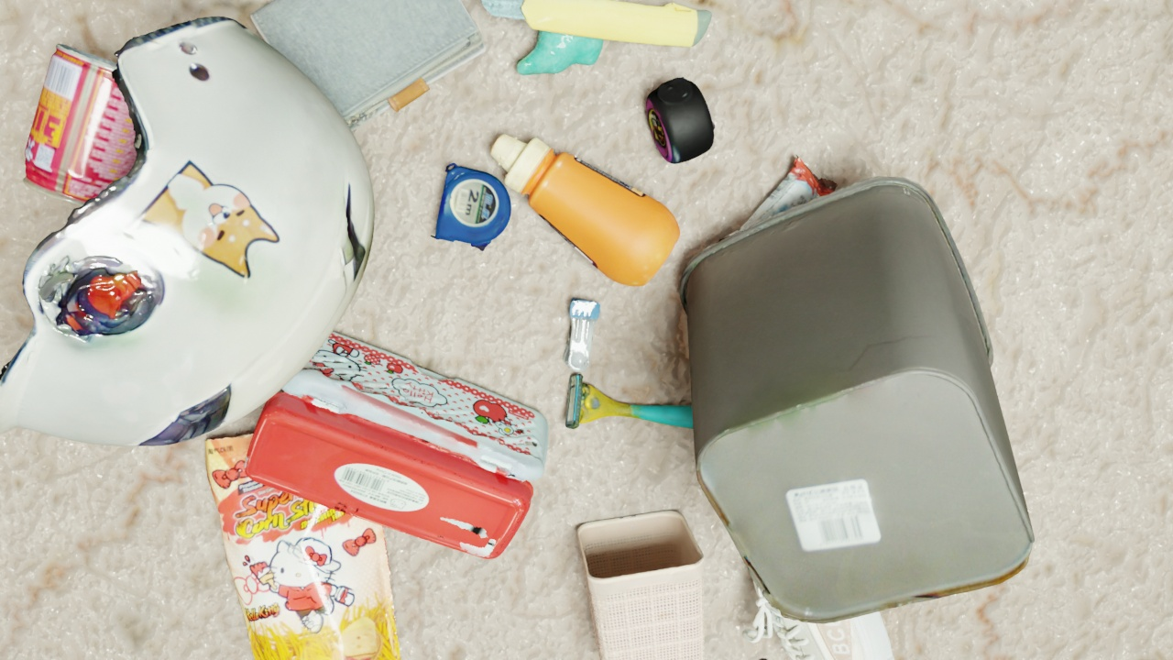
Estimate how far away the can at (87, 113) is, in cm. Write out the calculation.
Endpoints: (78, 51), (79, 201)
True size ≈ 10.0 cm
Apparent size = √((79 - 78)² + (201 - 51)²) = 150 px
Focal length ≈ 840 px
Distance = focal length × true size / apparent size = 840 × 10.0 / 150 = 56.0 cm
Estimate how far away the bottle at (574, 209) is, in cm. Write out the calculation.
Endpoints: (491, 144), (665, 261)
True size ≈ 15.2 cm
Apparent size = √((665 - 491)² + (261 - 144)²) = 210 px
Distance = focal length × true size / apparent size = 840 × 15.2 / 210 = 60.8 cm
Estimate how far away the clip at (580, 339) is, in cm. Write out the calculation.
Endpoints: (587, 299), (572, 370)
True size ≈ 5.6 cm
Apparent size = √((587 - 572)² + (370 - 299)²) = 73 px
Distance = focal length × true size / apparent size = 840 × 5.6 / 73 = 64.4 cm
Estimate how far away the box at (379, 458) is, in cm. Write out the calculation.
Endpoints: (262, 409), (530, 506)
True size ≈ 21.2 cm
Apparent size = √((530 - 262)² + (506 - 409)²) = 285 px
Distance = focal length × true size / apparent size = 840 × 21.2 / 285 = 62.5 cm
